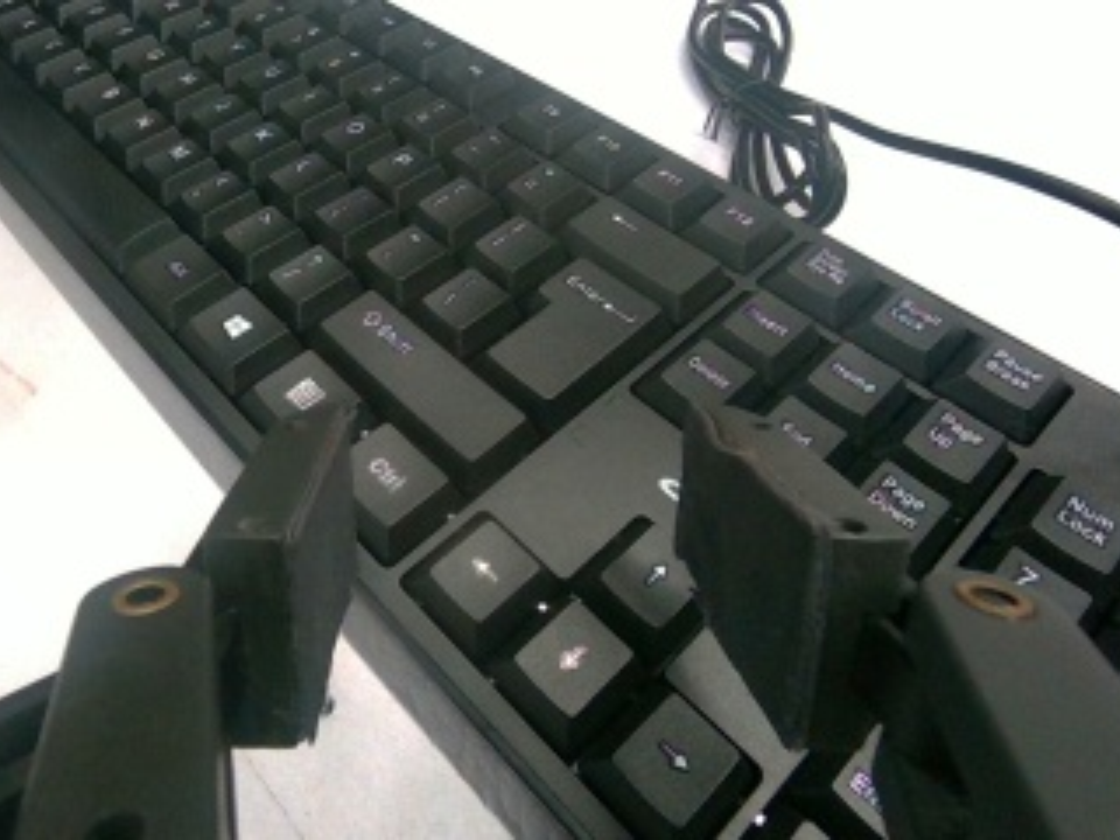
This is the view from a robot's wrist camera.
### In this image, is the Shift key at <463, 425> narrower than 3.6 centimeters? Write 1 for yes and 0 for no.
1

